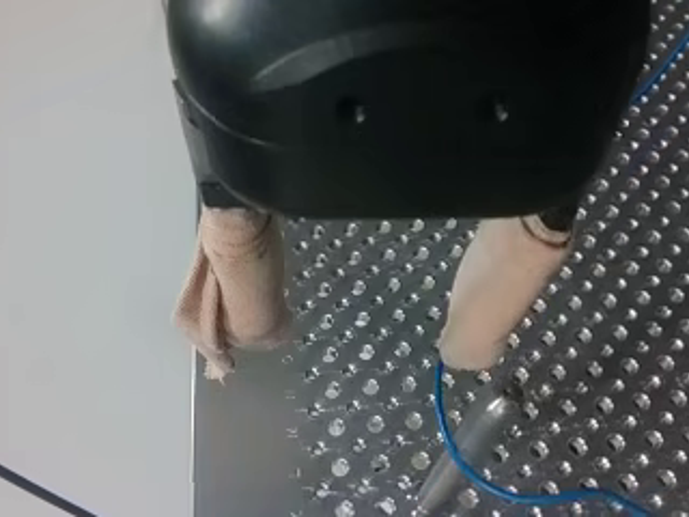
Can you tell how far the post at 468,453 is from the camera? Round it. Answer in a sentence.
The depth is 21 centimeters.
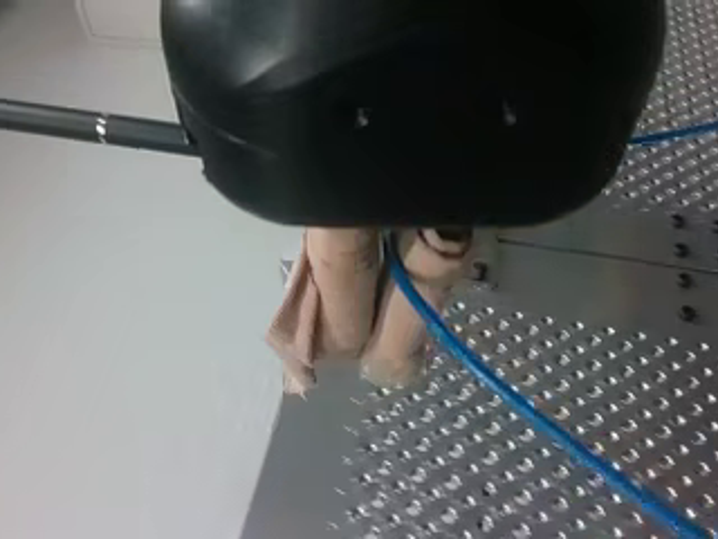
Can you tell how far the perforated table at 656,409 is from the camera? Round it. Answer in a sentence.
The depth is 43 centimeters.
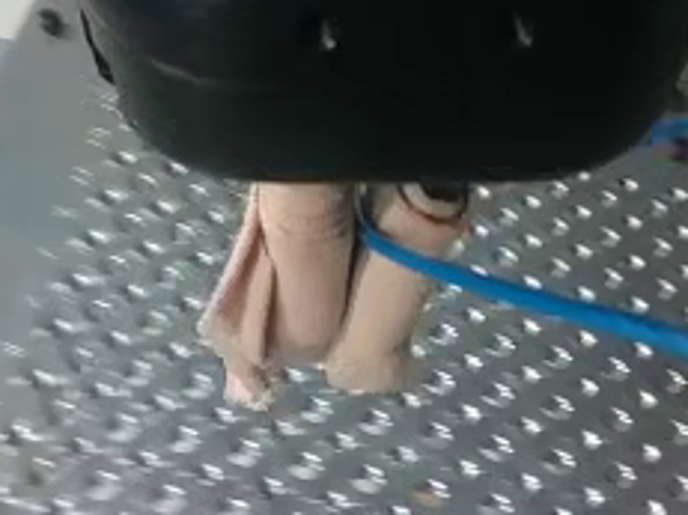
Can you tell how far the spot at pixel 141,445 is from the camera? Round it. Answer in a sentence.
The depth is 28 centimeters.
